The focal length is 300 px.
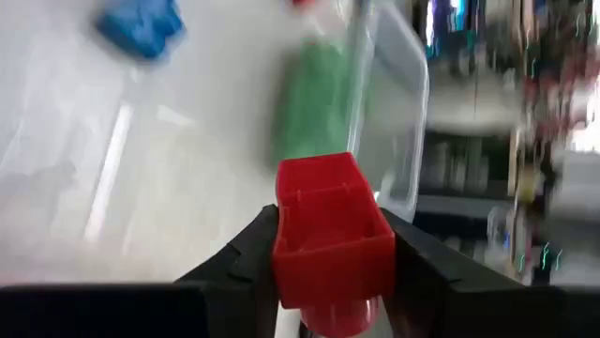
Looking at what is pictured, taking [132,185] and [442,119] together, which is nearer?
[132,185]

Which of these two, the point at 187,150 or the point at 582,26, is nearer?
the point at 187,150

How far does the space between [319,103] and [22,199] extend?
32.4 cm

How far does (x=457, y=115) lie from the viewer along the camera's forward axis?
9.471ft

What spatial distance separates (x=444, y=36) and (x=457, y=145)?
3.475 ft

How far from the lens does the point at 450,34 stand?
2874 mm

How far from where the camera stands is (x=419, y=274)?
71 millimetres

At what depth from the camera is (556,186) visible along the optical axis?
7.779 feet

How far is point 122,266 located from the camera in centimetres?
28.6

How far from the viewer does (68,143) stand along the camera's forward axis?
0.25m

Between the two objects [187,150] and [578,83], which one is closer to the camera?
[187,150]

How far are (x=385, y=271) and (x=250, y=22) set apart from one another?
40.5 centimetres

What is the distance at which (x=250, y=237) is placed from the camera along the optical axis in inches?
3.04

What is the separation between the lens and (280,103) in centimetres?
44.5

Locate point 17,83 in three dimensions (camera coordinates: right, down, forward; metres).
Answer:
(-0.217, -0.066, 0.231)

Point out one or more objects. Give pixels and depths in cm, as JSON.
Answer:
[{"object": "red block", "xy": [330, 230], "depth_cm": 7.9}]

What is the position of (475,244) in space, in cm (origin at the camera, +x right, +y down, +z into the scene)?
(146.0, 62.3, 251.1)

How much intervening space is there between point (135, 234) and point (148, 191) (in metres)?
0.04
